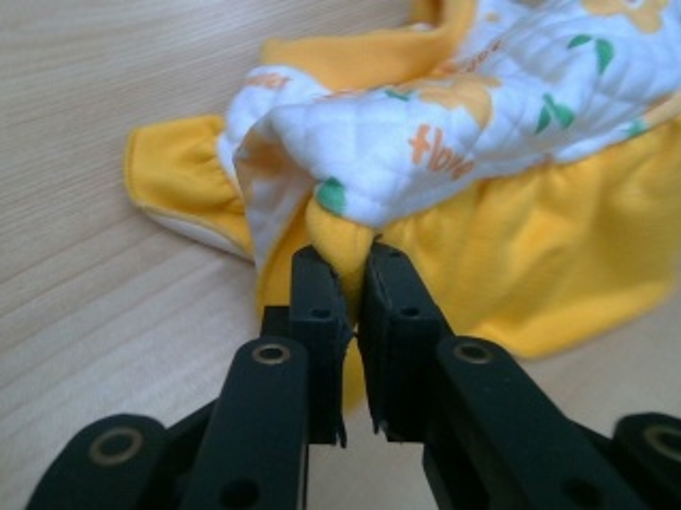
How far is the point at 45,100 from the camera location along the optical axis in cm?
17.0

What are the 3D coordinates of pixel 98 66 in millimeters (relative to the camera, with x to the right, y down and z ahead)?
(-100, -78, 182)

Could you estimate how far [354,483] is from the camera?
0.143m

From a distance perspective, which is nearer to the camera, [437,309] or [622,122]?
[437,309]

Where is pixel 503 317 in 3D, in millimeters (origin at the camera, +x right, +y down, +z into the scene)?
(55, 22, 165)

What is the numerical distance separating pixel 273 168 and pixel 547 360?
0.415 ft

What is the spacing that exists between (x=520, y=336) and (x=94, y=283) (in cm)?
14.8

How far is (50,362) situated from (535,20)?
0.611ft

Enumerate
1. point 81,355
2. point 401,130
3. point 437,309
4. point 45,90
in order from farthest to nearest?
point 45,90, point 81,355, point 401,130, point 437,309

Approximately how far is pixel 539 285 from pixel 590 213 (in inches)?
1.11

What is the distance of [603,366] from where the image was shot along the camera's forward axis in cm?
18.3

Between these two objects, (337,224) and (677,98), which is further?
(677,98)

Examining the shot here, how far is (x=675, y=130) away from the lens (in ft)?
0.504

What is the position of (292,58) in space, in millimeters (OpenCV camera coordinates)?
(-19, -78, 181)

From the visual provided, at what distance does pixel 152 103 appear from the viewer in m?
0.181

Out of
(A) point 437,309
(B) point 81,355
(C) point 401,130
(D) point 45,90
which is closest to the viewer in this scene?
(A) point 437,309

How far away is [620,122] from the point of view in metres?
0.143

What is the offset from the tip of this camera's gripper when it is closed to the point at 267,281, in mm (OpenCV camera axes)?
(-21, 0, 22)

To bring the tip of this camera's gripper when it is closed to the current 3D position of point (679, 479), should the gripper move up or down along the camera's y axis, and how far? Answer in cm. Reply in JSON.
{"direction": "down", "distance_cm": 1.7}

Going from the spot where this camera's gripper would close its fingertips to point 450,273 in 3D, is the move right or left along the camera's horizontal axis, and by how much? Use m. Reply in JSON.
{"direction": "right", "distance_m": 0.032}

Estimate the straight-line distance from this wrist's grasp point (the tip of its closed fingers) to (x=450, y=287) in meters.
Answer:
0.044

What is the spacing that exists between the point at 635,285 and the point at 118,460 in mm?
185

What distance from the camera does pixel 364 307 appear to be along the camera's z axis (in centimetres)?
9.4

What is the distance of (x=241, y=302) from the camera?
0.516ft

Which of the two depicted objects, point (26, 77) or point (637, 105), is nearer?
point (637, 105)

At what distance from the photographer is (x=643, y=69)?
5.24 inches

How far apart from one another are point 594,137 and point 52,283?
0.174m
